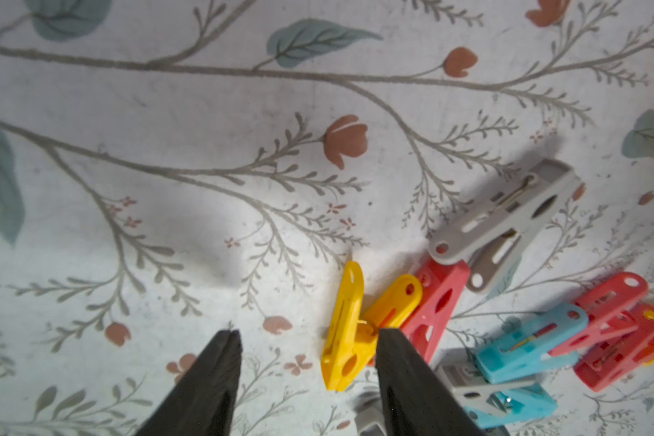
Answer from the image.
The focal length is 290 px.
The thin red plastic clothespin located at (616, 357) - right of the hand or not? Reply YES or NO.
YES

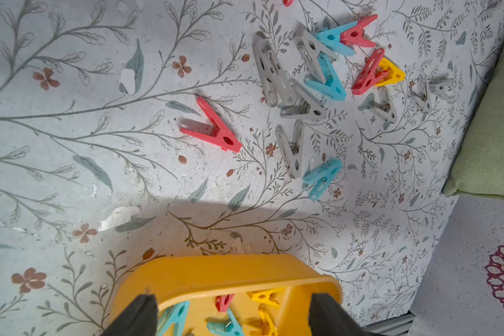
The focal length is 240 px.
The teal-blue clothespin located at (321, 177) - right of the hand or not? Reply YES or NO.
YES

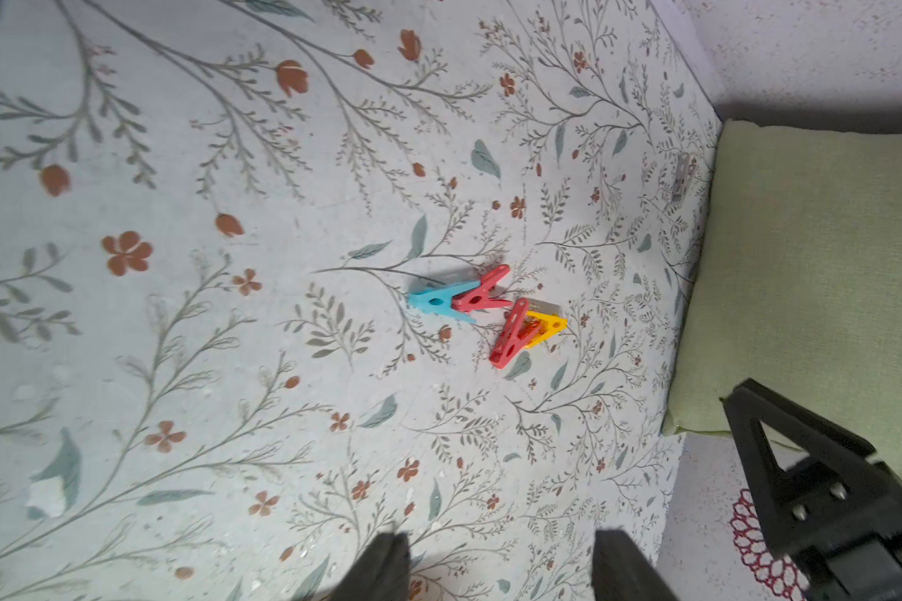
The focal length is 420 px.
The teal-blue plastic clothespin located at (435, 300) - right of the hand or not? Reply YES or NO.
NO

